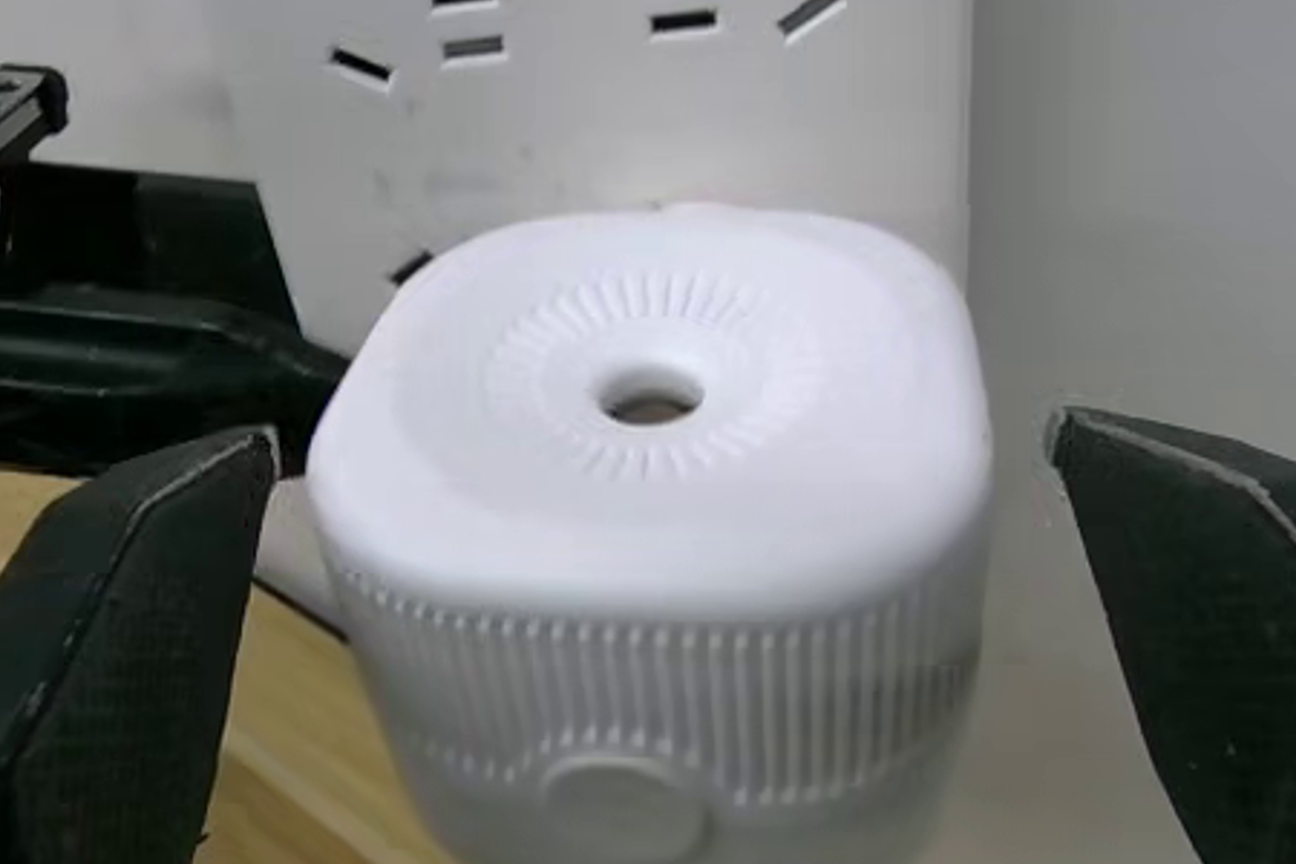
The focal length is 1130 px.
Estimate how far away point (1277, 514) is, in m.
0.07
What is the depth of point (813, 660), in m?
0.08
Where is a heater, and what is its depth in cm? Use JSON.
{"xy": [658, 433], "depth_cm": 9.4}
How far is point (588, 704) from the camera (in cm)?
8.3
